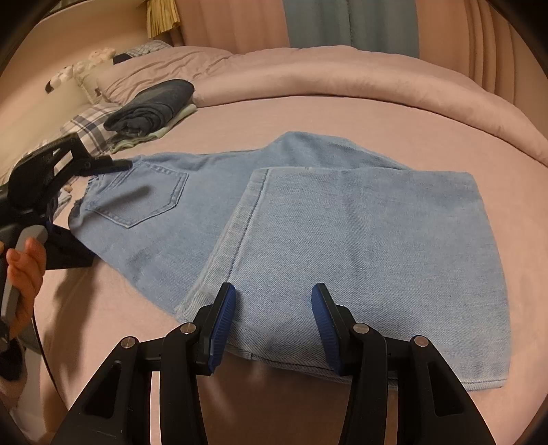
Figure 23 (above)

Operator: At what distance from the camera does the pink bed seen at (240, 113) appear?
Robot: The picture puts the pink bed seen at (240, 113) at a depth of 38.1 centimetres.
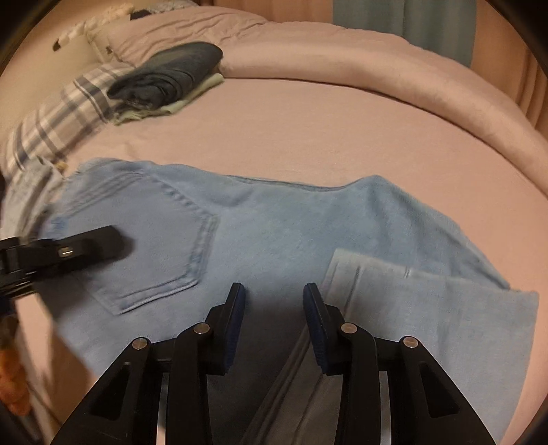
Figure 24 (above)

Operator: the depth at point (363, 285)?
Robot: The picture puts point (363, 285) at a depth of 12.1 centimetres.
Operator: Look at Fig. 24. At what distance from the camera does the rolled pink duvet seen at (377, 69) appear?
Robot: Looking through the camera, the rolled pink duvet seen at (377, 69) is about 25.1 centimetres away.
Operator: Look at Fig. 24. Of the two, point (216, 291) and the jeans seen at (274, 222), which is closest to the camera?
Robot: Measured from the camera, the closer of point (216, 291) and the jeans seen at (274, 222) is point (216, 291).
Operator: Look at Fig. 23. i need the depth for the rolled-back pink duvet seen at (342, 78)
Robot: Seen from the camera, the rolled-back pink duvet seen at (342, 78) lies at a depth of 34.7 centimetres.
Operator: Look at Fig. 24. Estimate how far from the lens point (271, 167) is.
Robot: The distance between the camera and point (271, 167) comes out to 19.9 centimetres.
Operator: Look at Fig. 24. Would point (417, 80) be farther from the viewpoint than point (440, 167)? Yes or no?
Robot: yes
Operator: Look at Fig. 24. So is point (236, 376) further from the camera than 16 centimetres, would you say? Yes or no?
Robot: no
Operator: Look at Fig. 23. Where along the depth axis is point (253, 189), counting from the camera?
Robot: Point (253, 189) appears at a camera distance of 17.6 centimetres.
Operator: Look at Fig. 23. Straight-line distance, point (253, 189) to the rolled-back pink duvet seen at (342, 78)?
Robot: From point (253, 189) to the rolled-back pink duvet seen at (342, 78) it is 38.0 centimetres.
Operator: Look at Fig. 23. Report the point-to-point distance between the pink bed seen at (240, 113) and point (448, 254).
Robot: The estimated distance from point (448, 254) to the pink bed seen at (240, 113) is 42.2 centimetres.
